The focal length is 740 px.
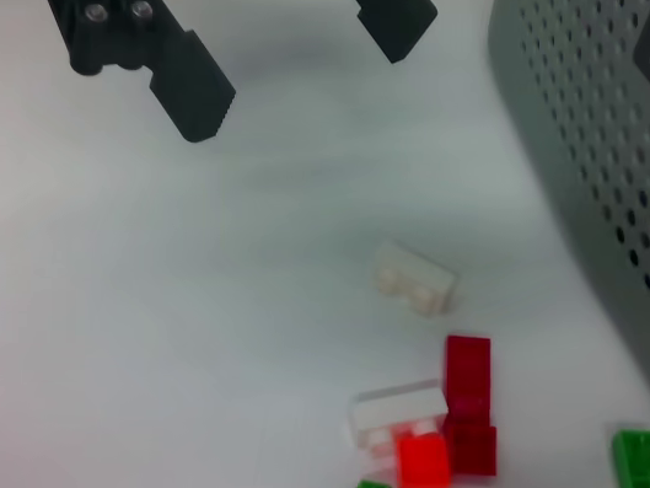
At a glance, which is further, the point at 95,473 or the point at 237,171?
the point at 237,171

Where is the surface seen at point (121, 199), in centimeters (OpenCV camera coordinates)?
(-8.5, -1.8, 31.1)

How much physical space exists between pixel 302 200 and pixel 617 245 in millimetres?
125

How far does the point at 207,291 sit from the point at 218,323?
15 mm

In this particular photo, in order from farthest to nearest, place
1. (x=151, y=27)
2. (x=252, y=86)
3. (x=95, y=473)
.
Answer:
1. (x=252, y=86)
2. (x=95, y=473)
3. (x=151, y=27)

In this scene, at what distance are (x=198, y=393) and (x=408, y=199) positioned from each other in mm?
120

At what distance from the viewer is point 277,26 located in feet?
1.242

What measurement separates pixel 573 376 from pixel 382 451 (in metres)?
0.076

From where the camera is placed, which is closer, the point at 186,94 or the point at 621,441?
the point at 186,94

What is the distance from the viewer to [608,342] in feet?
0.919

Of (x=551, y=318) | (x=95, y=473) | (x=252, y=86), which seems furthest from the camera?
(x=252, y=86)

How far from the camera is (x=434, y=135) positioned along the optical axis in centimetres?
33.8

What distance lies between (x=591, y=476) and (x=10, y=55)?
12.25 inches

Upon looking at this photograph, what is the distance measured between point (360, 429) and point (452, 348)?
0.046 meters

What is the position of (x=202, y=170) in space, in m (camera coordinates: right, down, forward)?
(-0.053, -0.032, 0.322)

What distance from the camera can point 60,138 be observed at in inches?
12.99

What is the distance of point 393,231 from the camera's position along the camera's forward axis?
30.6cm

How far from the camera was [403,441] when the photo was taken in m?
0.247

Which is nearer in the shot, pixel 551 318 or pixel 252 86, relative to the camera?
pixel 551 318

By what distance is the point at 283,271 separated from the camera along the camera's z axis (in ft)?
0.964

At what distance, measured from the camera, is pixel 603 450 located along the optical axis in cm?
25.7

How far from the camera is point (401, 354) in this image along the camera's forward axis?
27.5 centimetres

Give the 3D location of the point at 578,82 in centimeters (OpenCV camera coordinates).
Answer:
(9.1, -5.8, 26.9)
